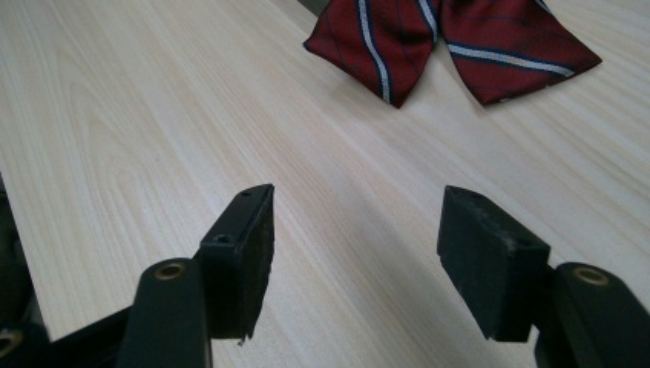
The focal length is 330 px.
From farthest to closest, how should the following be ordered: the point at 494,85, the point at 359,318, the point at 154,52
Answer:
the point at 154,52
the point at 494,85
the point at 359,318

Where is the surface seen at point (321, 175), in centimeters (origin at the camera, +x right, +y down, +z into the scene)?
(-0.2, -0.4, 17.6)

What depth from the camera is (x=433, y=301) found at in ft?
0.475

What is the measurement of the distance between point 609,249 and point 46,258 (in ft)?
0.940

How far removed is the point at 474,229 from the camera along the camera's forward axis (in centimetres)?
8.1

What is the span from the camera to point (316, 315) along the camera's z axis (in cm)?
15.2

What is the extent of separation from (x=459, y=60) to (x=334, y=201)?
100 millimetres

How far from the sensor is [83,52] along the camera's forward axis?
25.1cm

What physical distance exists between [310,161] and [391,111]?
0.052 metres

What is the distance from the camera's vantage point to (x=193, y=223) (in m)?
0.181

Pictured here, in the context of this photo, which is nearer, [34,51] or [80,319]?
[80,319]

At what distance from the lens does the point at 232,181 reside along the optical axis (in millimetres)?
185

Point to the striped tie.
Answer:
(451,40)

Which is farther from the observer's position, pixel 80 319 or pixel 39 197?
pixel 39 197

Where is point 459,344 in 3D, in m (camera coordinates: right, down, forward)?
(0.056, 0.066, 0.137)

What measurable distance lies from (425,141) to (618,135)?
0.088 m

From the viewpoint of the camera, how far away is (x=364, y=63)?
0.172 meters

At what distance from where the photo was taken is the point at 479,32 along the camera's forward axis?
17.5cm
